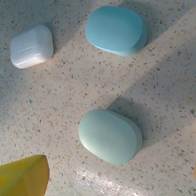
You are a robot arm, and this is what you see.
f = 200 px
**How far does the camera sit from the blue pebble case at pixel (116, 30)? Use metres. Return JSON.**
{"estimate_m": 0.175}

**Guess how far the white rectangular charging case at pixel (32, 45) is from the lens. Use metres. Return JSON.**
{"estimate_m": 0.222}

**the blue pebble case at pixel (116, 30), width
Use metres. Return JSON.**
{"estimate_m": 0.042}

**How long is the blue pebble case at pixel (116, 30) in actual size? Use metres. Return JSON.**
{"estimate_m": 0.061}

